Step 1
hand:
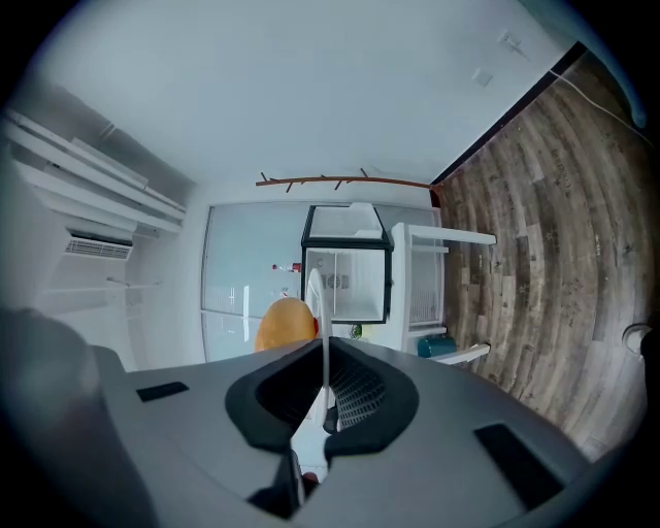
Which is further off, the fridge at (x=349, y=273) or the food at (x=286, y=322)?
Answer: fridge
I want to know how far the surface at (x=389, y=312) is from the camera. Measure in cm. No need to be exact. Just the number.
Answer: 79
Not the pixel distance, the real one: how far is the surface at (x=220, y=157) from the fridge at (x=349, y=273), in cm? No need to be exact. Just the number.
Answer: 141
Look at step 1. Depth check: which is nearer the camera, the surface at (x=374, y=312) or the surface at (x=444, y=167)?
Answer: surface at (x=374, y=312)
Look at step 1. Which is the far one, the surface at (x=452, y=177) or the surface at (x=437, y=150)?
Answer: surface at (x=452, y=177)
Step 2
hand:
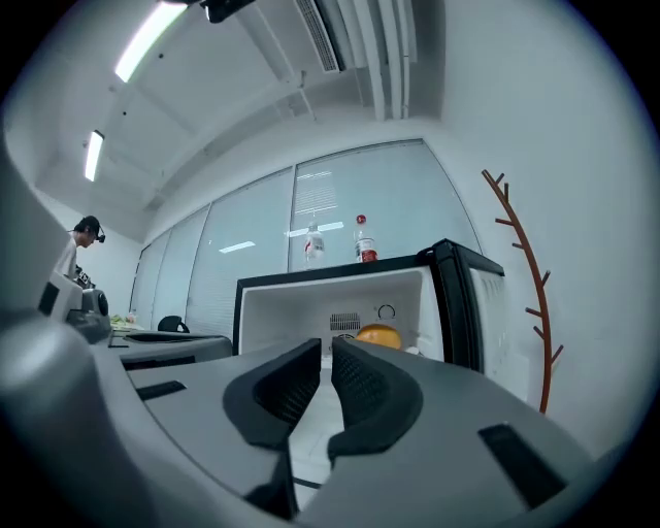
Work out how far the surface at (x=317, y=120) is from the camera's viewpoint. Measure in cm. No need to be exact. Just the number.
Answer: 138
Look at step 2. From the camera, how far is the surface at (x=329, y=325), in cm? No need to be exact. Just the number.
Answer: 44
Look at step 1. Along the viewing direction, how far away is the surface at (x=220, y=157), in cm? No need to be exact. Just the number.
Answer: 100
